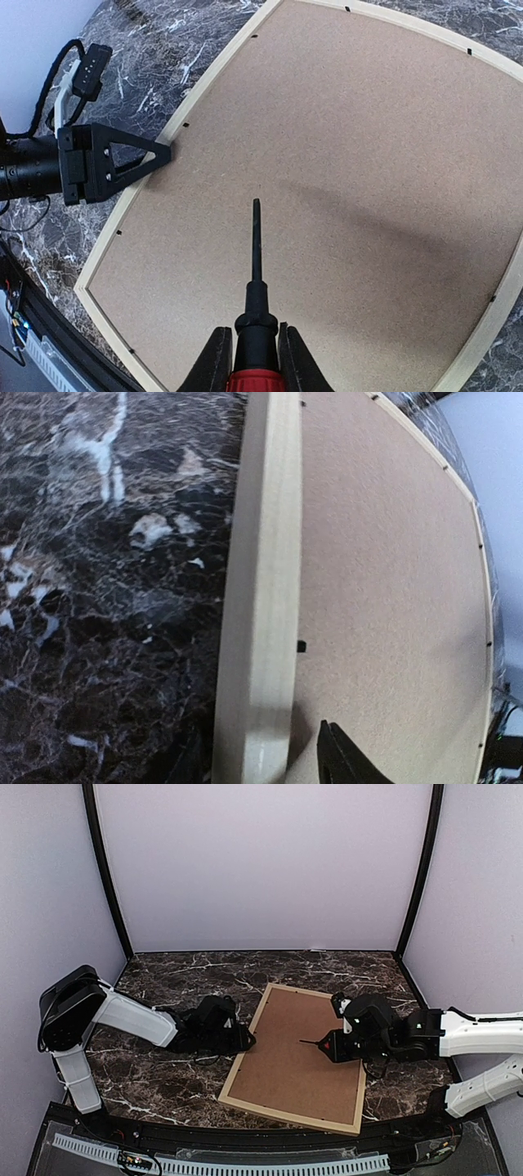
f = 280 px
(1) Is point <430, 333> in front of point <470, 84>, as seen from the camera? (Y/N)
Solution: Y
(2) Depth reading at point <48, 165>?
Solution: around 19.7 cm
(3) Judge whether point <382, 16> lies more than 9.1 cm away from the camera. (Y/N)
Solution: Y
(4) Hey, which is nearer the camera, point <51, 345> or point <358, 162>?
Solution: point <358, 162>
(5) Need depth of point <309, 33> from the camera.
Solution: around 25.0 cm
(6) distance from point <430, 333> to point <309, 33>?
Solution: around 28.6 cm
